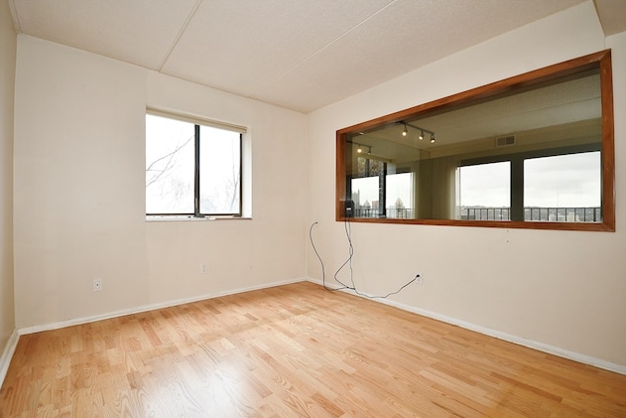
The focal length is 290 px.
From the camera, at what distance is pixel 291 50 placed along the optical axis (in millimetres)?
2736

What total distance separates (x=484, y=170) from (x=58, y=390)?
3.54m

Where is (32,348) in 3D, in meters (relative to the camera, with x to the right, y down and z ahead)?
(-2.13, 1.05, 2.24)

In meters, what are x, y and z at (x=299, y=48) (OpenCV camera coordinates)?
(-0.13, -1.49, 2.70)

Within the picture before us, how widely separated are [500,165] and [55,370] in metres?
3.74

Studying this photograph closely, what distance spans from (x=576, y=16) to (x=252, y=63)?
2.67 m

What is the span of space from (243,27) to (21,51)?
1900 mm

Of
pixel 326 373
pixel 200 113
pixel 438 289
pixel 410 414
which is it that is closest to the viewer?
pixel 410 414

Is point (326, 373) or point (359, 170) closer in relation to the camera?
point (326, 373)

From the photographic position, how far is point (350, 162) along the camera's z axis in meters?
4.04

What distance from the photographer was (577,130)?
2.21 meters

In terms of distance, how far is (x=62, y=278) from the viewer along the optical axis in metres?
2.65

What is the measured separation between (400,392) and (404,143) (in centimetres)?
252

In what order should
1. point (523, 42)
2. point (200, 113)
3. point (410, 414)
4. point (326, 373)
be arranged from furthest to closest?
point (200, 113) → point (523, 42) → point (326, 373) → point (410, 414)

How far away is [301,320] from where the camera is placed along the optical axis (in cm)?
286

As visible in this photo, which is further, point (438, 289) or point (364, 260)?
point (364, 260)

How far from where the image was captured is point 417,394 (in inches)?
67.5

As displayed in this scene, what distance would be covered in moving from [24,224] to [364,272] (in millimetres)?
3361

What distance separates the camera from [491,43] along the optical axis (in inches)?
99.8

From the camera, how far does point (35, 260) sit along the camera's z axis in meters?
2.53

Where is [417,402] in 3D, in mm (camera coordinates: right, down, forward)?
(587, 1088, 1648)

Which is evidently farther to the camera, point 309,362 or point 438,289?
point 438,289

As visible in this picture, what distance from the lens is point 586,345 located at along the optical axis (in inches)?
81.7
